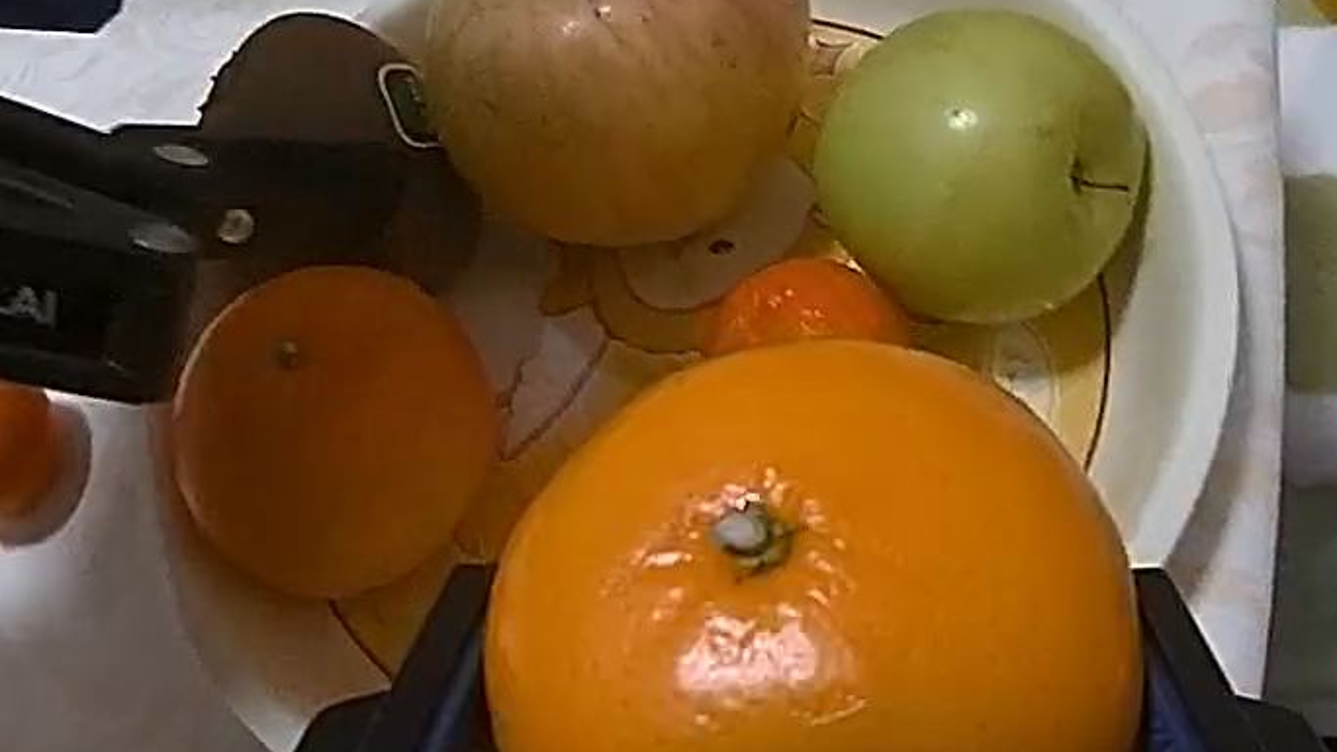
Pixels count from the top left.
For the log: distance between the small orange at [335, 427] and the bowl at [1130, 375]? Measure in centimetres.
13.1

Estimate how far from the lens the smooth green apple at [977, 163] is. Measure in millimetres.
185

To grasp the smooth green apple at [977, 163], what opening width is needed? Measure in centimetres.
5.3

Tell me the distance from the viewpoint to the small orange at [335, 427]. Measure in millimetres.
179

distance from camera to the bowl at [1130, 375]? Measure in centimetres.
20.0

